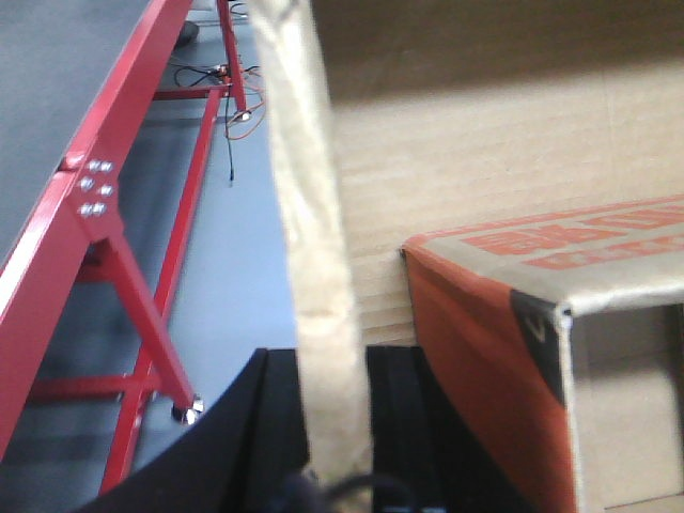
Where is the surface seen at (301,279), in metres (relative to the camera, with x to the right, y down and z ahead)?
(-0.004, 0.007, 0.080)

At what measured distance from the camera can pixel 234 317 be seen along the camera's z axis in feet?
3.607

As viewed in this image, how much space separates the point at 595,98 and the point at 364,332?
158mm

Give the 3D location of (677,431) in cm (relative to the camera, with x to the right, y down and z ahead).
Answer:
(14.2, 8.1, 21.5)

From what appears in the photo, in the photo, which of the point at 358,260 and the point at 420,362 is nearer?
the point at 420,362

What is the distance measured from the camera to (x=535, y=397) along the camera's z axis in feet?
0.426

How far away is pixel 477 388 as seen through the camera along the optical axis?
0.171 meters

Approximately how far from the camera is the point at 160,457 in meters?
0.074

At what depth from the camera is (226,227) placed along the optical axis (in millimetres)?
1233

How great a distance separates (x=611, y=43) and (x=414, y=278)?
0.481 ft

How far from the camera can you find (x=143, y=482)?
0.067 meters

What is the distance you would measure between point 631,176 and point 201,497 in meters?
0.258

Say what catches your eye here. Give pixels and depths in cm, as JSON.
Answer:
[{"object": "cardboard box", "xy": [481, 140], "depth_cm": 24.9}, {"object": "orange-red carton", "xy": [481, 354], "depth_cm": 16.0}]

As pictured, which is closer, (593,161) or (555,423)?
(555,423)

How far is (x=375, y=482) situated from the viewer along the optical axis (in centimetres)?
7.2

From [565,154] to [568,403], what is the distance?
165 millimetres

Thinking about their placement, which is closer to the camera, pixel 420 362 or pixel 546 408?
pixel 420 362

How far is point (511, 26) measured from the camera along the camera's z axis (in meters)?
0.242
